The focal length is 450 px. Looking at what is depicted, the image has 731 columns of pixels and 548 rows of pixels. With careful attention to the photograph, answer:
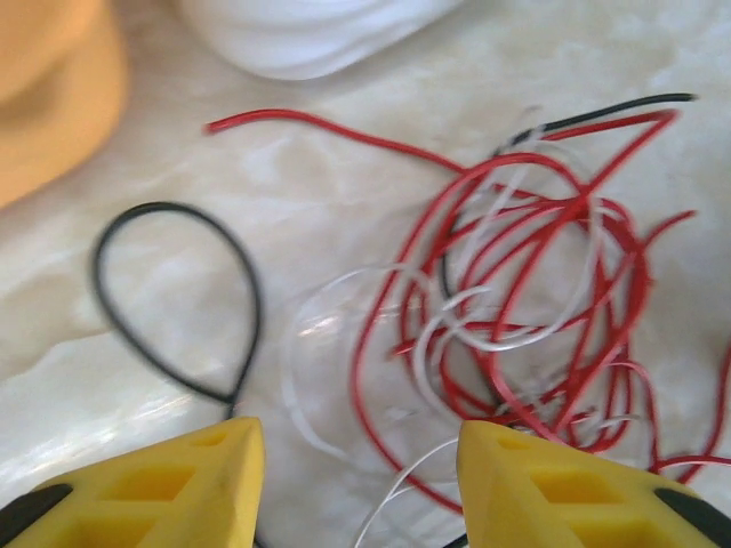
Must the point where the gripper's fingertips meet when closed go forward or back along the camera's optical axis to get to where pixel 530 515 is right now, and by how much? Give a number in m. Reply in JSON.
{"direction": "back", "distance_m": 0.035}

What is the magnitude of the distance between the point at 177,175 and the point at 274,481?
0.11 m

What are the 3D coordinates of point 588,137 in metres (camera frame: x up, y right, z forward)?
(0.064, 0.105, 0.203)

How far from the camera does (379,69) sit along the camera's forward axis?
185 mm

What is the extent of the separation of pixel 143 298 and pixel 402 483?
114 mm

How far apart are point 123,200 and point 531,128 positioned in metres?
0.17

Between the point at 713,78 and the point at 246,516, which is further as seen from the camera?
the point at 713,78

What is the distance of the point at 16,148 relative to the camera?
0.11 metres

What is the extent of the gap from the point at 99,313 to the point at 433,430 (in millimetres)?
126

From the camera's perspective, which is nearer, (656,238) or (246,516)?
(246,516)

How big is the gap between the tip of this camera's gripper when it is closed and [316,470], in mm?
74

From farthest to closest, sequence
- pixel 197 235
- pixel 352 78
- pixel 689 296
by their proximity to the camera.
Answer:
1. pixel 689 296
2. pixel 352 78
3. pixel 197 235

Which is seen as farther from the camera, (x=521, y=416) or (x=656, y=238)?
(x=656, y=238)

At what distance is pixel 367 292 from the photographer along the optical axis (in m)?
0.17

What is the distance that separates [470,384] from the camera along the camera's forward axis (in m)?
0.17

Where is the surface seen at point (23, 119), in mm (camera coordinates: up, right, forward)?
(37, -78, 104)

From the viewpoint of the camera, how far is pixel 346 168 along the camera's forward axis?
17.6 centimetres

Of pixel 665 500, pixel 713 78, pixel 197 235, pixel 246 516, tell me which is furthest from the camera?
pixel 713 78

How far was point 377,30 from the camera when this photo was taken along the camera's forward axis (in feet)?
0.49

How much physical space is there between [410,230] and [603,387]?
0.10m

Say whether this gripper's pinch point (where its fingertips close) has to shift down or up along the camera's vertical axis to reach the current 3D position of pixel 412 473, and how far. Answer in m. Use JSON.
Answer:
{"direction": "down", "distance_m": 0.038}

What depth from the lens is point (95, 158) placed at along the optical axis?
157mm

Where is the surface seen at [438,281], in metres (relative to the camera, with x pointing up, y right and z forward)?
(-0.001, 0.032, 0.178)

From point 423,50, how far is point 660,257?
141mm

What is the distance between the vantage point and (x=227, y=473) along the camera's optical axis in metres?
0.07

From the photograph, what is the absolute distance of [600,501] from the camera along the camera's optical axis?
0.218ft

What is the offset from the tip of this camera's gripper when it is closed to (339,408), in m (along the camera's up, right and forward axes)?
(-0.013, -0.007, 0.069)
